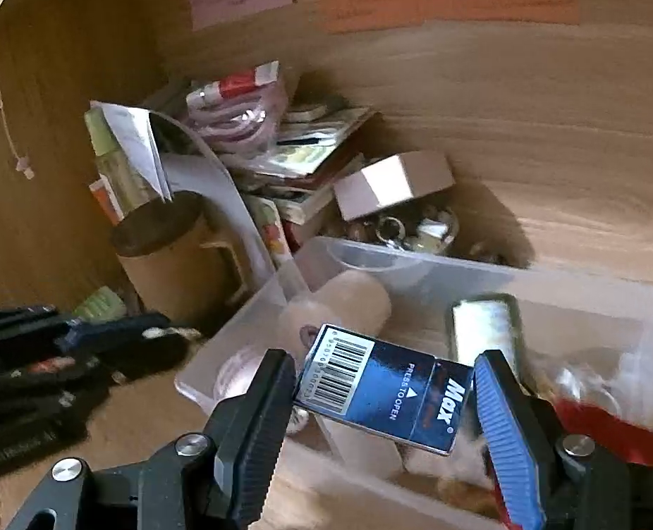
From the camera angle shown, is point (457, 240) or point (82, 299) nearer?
point (457, 240)

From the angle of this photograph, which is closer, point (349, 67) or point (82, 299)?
point (349, 67)

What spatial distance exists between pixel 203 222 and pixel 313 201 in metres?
0.093

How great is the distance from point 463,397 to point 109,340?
0.150 m

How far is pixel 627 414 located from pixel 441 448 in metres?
0.157

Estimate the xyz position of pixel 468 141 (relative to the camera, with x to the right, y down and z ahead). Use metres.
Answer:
(0.110, -0.097, 0.316)

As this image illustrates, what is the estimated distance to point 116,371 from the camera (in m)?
0.164

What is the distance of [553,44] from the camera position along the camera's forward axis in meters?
0.232

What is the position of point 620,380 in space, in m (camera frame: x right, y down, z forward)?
(0.178, 0.073, 0.214)

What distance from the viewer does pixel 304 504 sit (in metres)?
0.233

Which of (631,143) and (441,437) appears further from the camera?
(631,143)

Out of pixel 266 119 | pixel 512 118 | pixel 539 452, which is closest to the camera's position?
pixel 539 452

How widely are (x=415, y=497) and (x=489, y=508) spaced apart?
0.247 feet

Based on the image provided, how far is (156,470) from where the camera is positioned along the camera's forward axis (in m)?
0.070

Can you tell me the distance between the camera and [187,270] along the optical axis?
1.116 ft

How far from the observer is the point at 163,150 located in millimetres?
348

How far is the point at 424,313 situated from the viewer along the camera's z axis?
12.64 inches

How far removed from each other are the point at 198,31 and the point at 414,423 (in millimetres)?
442

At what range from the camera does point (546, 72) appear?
0.810ft

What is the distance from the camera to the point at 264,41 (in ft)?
1.201

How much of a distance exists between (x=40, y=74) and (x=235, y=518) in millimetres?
454

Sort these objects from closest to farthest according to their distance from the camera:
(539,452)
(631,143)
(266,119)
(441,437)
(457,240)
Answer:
(539,452), (441,437), (631,143), (266,119), (457,240)

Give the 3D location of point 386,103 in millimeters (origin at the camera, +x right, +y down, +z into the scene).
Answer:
(47, -134, 339)
